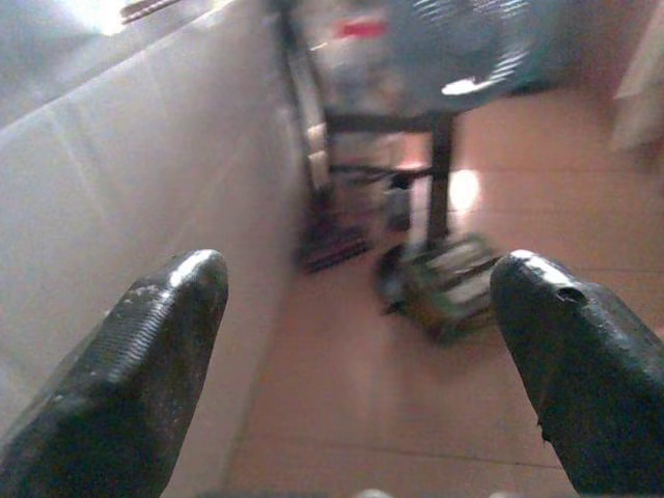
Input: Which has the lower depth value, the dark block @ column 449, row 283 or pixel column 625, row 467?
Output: pixel column 625, row 467
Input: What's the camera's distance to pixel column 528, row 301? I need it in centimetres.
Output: 8.4 centimeters
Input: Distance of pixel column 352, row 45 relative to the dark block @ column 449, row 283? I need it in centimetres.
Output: 55.3 centimeters
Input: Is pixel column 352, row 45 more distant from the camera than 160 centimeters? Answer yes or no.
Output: no
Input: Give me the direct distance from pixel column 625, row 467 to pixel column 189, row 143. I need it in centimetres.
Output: 61.5 centimeters
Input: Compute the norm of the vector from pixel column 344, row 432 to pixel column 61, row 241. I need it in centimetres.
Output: 63.9 centimeters
